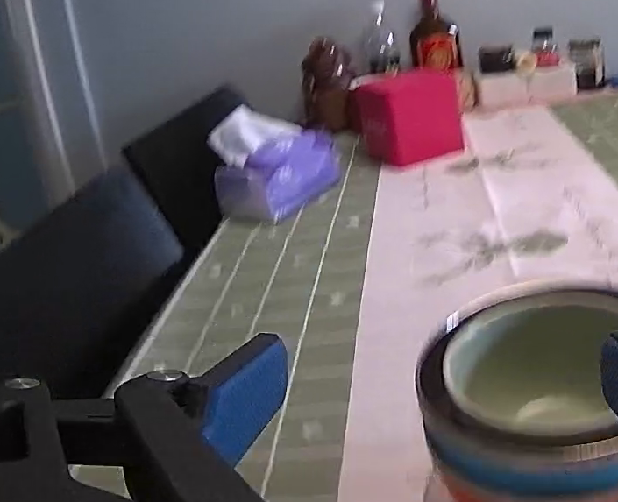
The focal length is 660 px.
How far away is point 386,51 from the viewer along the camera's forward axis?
1.222 metres

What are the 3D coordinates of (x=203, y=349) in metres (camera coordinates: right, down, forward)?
(-0.097, 0.089, 0.584)

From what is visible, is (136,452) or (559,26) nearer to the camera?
(136,452)

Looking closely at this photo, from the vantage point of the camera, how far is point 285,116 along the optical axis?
1.354m

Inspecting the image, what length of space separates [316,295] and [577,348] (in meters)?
0.363

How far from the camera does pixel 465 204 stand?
2.505ft

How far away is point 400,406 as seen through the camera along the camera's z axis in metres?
0.452

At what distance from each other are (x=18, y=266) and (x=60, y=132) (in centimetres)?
98.2

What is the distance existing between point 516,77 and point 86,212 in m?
0.824

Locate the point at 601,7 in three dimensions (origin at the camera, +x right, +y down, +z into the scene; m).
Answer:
(0.577, -0.489, 1.152)

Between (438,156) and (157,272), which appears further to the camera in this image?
(438,156)

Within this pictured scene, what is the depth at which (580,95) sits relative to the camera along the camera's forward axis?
114.1 centimetres

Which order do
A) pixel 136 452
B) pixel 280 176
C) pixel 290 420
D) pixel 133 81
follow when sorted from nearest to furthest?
pixel 136 452 < pixel 290 420 < pixel 280 176 < pixel 133 81

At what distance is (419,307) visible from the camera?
1.870 ft

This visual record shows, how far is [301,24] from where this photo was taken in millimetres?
1271

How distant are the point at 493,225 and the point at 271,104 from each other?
769 millimetres

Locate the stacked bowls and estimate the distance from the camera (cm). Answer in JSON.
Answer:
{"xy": [544, 392], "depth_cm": 30.0}

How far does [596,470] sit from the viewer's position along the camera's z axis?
21.9cm
